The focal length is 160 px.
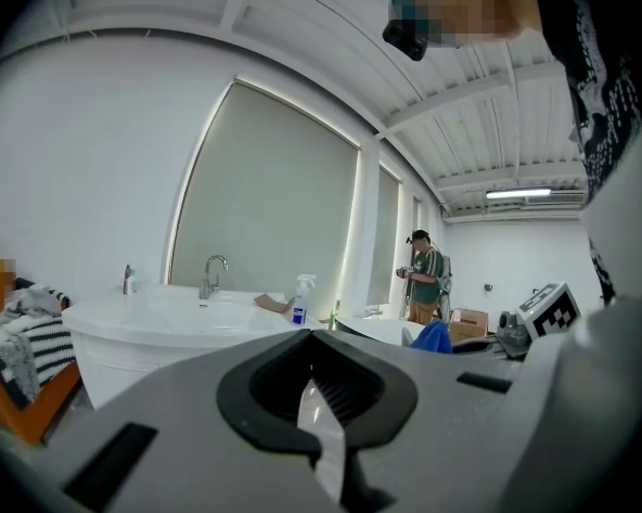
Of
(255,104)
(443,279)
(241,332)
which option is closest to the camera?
(241,332)

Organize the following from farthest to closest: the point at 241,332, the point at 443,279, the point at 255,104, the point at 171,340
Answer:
the point at 443,279 > the point at 255,104 > the point at 241,332 > the point at 171,340

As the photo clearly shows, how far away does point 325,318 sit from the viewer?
65.36 inches

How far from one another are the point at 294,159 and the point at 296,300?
123.8cm

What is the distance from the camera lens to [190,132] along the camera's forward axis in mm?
713

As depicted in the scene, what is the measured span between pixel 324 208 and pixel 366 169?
771 millimetres

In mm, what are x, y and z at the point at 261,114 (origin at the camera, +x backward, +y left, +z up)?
(-1109, 504, 1257)

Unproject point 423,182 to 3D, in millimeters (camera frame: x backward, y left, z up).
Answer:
(-2604, -1894, 1337)

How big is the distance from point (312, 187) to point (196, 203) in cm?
99.6

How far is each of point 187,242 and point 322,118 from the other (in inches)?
69.38

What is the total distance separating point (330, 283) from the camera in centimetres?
166.8

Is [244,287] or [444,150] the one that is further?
[444,150]

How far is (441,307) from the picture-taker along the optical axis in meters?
1.515

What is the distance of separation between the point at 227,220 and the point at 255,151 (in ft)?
2.027

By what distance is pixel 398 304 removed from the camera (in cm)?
233.6

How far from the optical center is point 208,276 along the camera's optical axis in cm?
84.6

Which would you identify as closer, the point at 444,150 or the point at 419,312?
the point at 419,312

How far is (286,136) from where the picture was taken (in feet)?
4.171

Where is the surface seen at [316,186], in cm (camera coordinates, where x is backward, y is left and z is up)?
(-149.4, 4.2, 67.8)

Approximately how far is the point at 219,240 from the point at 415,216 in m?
3.080

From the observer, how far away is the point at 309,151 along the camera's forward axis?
1.426m

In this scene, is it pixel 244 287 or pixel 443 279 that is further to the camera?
pixel 443 279

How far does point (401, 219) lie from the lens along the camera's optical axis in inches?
96.71
